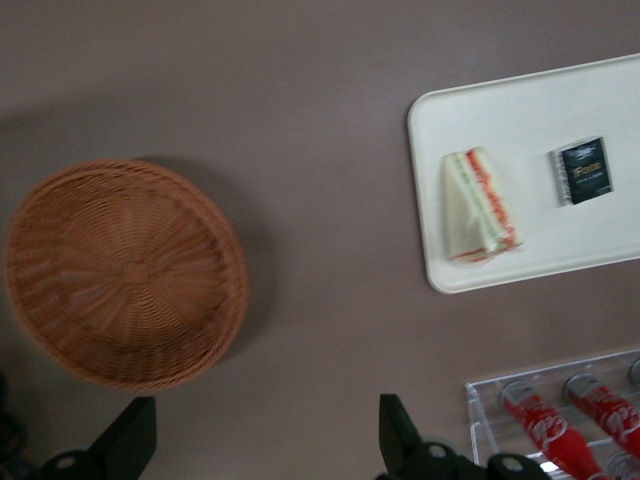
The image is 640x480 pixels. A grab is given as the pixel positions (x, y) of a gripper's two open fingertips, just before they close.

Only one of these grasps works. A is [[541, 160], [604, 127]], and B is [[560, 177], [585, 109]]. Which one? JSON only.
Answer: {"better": "A", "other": "finger_hits_object"}

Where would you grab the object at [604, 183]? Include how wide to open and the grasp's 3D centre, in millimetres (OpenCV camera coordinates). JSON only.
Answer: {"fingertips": [[549, 182], [608, 153]], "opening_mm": 84, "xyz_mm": [337, -102, 507]}

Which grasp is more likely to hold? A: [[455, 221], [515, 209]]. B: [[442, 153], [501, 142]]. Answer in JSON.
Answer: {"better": "A", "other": "misses"}

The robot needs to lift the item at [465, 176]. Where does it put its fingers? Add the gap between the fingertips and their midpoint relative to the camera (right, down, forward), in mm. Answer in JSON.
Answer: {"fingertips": [[456, 235], [515, 200]], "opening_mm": 87, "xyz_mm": [211, -36, 501]}

